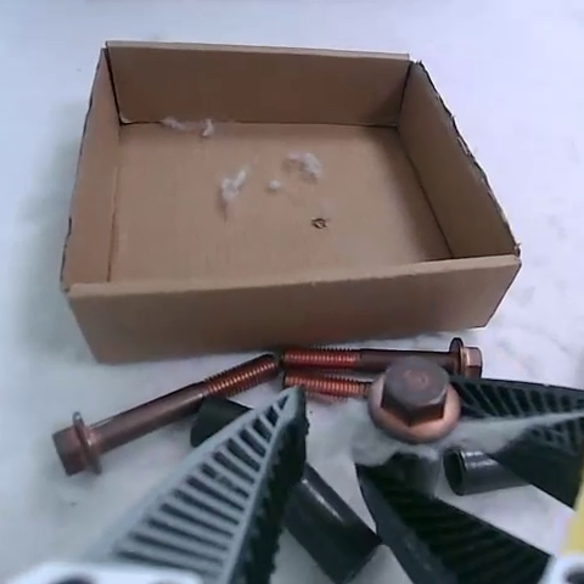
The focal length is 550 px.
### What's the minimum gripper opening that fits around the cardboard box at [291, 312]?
Approximately 158 mm.

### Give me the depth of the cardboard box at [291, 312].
Approximately 198 mm.

